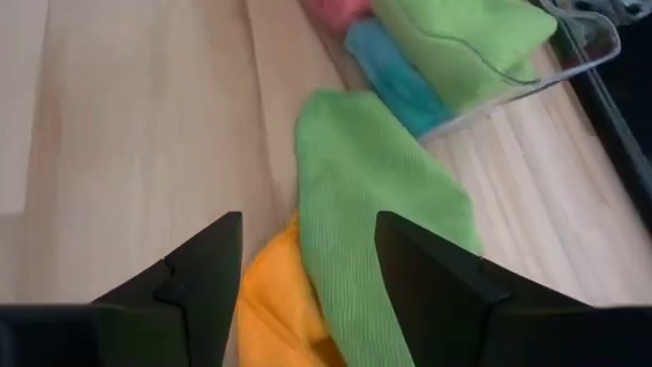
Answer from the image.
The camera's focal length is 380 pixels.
**Question:** For alignment with the orange towel seen at [284, 331], how should the TCP move across and up or down in its own frame? No need to be exact.
**Answer:** Left by 0in / down by 4in.

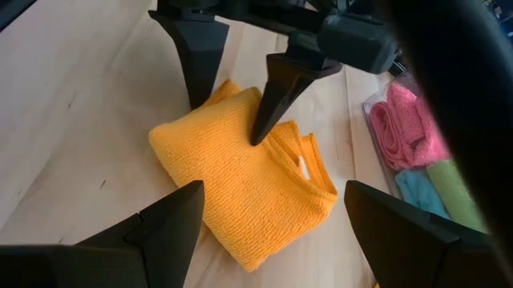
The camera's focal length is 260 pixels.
**Question:** For alignment with the orange towel seen at [268, 205], how should the TCP move across and up or down in its own frame? No need to be exact.
**Answer:** Left by 0in / down by 2in.

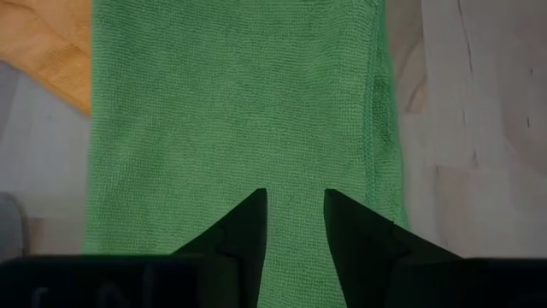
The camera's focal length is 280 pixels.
**Question:** For alignment with the orange towel seen at [44, 25], how should the TCP move across and up or down in its own frame? No need to be exact.
**Answer:** Left by 7in / up by 3in.

